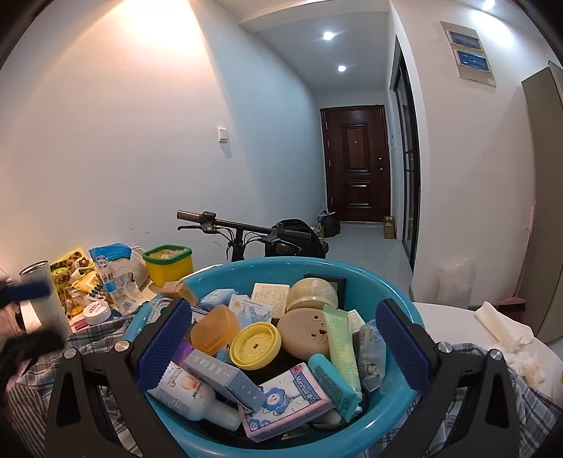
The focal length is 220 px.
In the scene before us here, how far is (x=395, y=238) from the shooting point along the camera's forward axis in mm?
2938

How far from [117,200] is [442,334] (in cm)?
105.8

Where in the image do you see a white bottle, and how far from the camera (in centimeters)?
[190, 394], 12.5 centimeters

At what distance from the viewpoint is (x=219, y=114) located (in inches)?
48.32

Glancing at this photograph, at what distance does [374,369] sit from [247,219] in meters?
1.50

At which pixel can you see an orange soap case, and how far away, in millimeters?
[214, 329], 203 millimeters

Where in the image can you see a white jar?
(97,313)

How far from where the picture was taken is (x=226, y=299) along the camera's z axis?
273mm

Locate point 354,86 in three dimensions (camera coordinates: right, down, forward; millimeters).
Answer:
(1227, -2428, 2995)

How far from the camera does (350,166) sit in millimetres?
3682

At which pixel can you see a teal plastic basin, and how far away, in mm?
[396, 290], 246 mm

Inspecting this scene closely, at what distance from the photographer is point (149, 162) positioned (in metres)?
0.82

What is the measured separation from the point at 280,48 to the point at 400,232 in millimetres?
2872

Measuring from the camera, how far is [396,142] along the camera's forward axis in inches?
102.22

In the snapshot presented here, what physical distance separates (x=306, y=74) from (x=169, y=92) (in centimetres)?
255.0

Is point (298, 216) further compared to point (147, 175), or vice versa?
point (298, 216)

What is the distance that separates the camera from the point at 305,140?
285.6 cm

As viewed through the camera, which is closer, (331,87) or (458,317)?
(458,317)

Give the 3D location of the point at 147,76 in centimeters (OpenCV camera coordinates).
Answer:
(-63.0, -72.7, 69.6)

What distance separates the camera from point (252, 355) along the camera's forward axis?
0.622 feet

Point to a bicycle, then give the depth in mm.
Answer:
[243, 233], 774 mm

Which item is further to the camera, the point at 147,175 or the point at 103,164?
the point at 147,175

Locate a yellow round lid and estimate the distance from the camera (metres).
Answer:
[255,344], 0.204 metres
